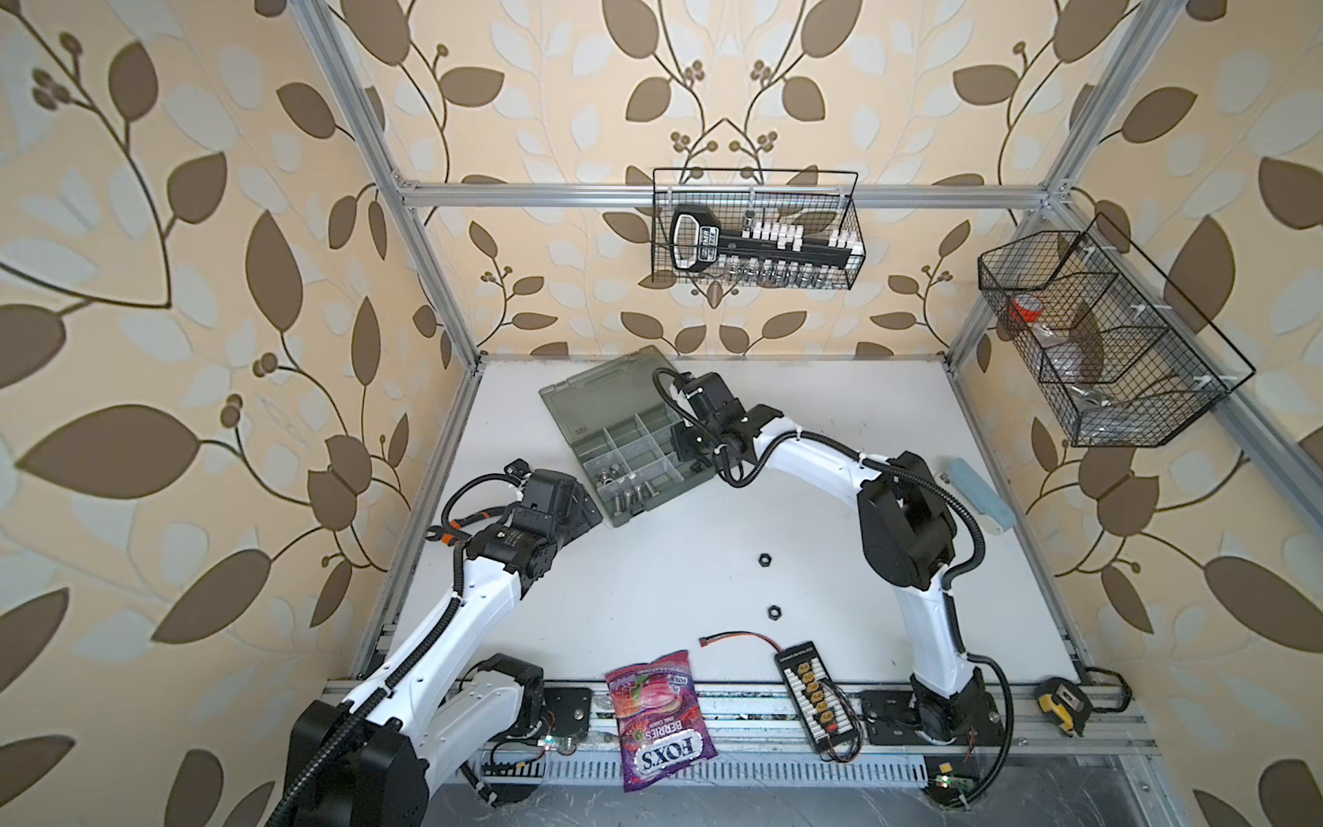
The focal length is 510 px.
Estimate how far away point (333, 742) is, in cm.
38.8
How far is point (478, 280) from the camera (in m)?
1.102
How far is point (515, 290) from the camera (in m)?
1.122
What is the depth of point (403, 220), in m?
0.959
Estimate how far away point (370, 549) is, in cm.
88.1
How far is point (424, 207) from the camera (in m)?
0.977
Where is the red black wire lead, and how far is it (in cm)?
(703, 640), 82.3 cm
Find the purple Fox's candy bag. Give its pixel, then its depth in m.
(663, 729), 0.719 m
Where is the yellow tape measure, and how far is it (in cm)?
(1053, 697), 74.5 cm
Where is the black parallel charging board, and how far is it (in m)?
(823, 714), 0.736 m
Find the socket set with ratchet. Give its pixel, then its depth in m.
(751, 253), 0.861 m
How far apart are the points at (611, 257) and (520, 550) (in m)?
0.654
